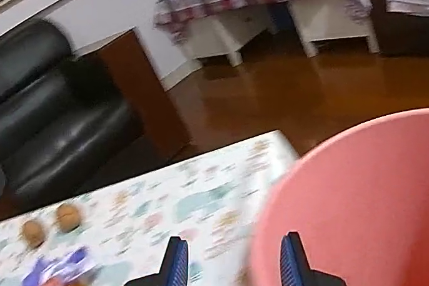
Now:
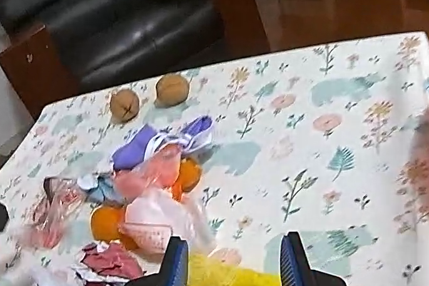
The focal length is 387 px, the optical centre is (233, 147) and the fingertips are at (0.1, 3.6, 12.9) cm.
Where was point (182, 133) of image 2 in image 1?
[67, 262]
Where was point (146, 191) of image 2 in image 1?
out of view
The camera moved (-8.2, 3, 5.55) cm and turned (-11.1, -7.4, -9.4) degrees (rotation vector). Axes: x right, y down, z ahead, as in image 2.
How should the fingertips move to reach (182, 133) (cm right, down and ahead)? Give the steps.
Same point in image 1: (67, 262)
Lens distortion: too large to triangulate
Depth by eye ≈ 29.8 cm
Right of the camera = (x - centre x) × depth / focal length = (182 - 233) × 29.8 / 387 = -3.9 cm
Down from the camera = (y - centre y) × depth / focal length = (133 - 147) × 29.8 / 387 = -1.1 cm
Offset = (right, down, depth) - fingertips = (-3.9, -1.1, 29.8) - (0.1, 3.6, 12.9) = (-4.0, -4.7, 16.9) cm
Would closing now pinch that exact spot? no
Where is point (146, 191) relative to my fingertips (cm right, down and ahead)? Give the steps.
Same point in image 1: out of view, so can't triangulate
Depth by eye ≈ 24.2 cm
Right of the camera ≈ -5.6 cm
Down from the camera ≈ 2.9 cm
Offset = (right, down, depth) - fingertips = (-5.6, 2.9, 24.2) - (0.1, 3.6, 12.9) = (-5.7, -0.7, 11.3) cm
Would closing now pinch that exact spot? no
